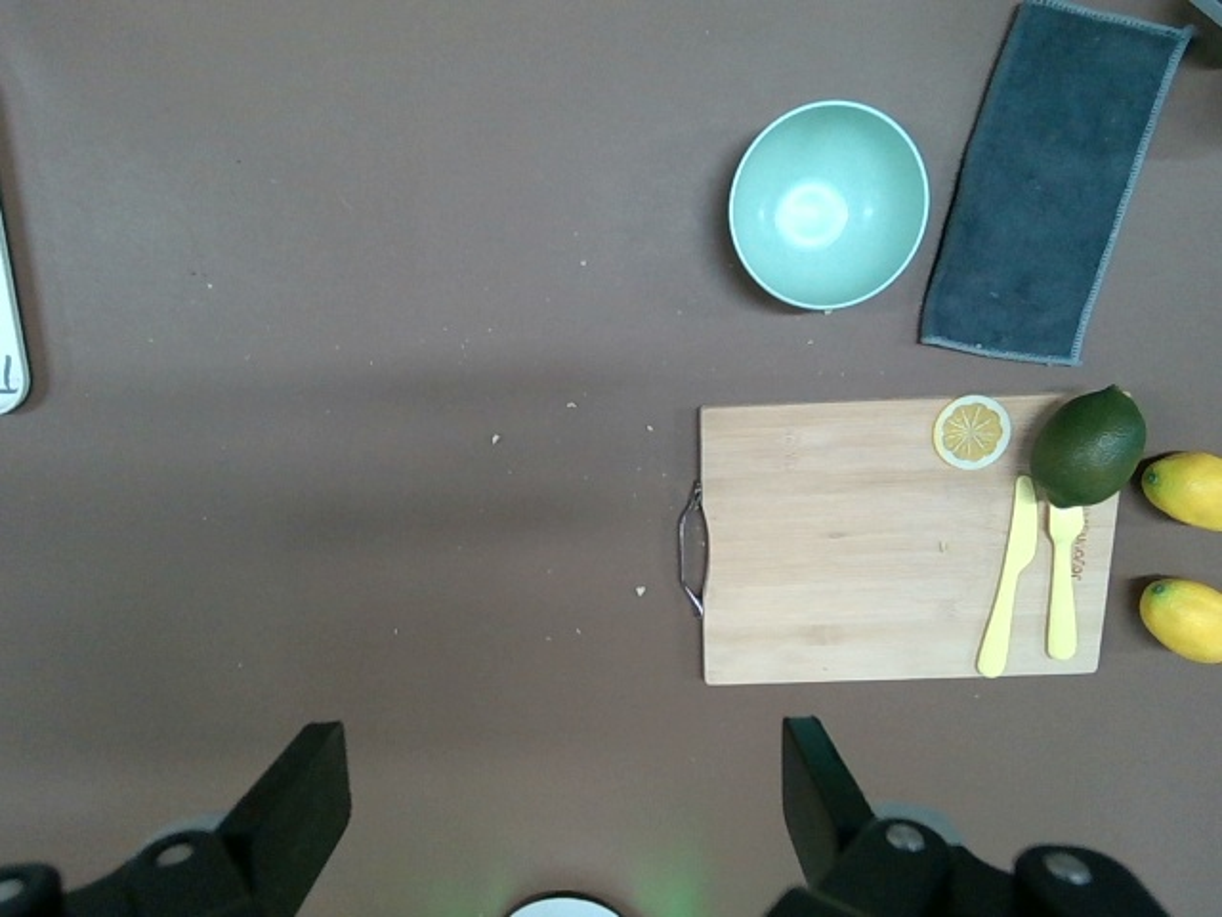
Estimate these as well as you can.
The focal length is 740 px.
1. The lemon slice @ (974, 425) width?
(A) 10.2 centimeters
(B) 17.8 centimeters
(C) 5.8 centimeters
C
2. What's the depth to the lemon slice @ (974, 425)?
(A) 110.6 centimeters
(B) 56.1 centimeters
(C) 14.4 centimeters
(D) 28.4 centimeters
B
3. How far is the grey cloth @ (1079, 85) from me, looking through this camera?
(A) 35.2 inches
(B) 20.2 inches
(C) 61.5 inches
B
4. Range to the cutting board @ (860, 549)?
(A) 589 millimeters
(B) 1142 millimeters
A
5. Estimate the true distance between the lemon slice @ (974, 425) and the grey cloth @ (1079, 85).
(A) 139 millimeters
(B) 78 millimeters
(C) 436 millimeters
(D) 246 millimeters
D
